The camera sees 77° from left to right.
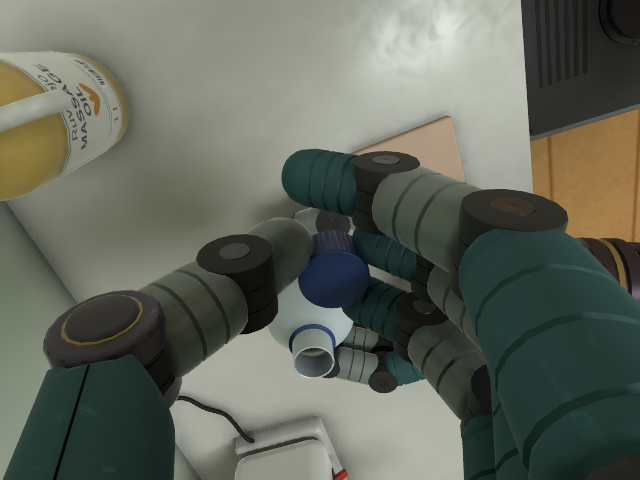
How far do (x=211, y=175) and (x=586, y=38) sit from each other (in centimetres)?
101.9

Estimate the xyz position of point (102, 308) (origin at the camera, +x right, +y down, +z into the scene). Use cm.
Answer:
(-6.8, 2.1, 12.6)

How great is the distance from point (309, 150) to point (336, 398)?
1.604 feet

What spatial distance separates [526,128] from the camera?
1.395 ft

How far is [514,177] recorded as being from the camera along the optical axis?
44.9 centimetres

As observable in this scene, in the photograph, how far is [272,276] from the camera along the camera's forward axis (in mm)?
168

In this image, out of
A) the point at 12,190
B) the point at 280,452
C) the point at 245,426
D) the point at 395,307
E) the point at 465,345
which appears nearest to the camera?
the point at 465,345

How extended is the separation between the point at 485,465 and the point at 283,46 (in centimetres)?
36.5

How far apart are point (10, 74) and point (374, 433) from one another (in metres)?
0.608

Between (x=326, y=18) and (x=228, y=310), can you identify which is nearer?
(x=228, y=310)

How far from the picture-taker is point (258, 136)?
411 mm

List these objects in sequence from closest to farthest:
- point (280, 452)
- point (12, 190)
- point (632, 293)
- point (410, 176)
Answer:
point (410, 176) < point (12, 190) < point (632, 293) < point (280, 452)

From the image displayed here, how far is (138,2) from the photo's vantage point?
13.93 inches

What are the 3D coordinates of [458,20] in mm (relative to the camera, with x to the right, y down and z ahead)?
(129, -205, 376)

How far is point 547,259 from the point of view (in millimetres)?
88

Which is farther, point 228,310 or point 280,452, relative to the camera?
point 280,452

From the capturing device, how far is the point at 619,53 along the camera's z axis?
989 mm

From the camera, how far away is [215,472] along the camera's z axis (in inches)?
24.92

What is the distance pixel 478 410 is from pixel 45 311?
0.456 m

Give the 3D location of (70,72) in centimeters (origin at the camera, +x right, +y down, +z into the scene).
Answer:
(-19.2, -12.9, 31.0)

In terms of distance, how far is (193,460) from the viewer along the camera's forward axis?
0.618 m

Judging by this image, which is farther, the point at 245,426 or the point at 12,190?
the point at 245,426

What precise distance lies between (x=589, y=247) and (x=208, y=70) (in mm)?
375
